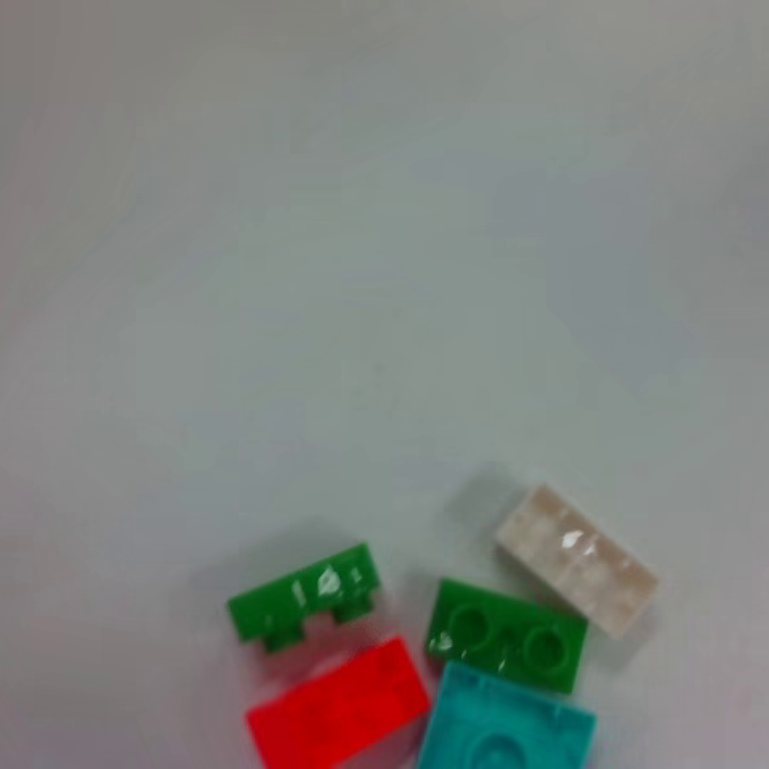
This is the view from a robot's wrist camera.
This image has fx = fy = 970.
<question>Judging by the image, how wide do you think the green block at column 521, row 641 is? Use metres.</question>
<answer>Measured across, the green block at column 521, row 641 comes to 0.016 m.</answer>
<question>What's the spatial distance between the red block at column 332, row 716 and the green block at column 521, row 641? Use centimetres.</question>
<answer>Going straight from the red block at column 332, row 716 to the green block at column 521, row 641 covers 4.1 cm.</answer>
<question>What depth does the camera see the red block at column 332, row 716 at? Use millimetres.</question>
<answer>From the viewpoint of this photo, the red block at column 332, row 716 is 196 mm away.</answer>
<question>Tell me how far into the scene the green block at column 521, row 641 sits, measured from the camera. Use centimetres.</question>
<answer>Relative to the camera, the green block at column 521, row 641 sits at a depth of 20.1 cm.</answer>
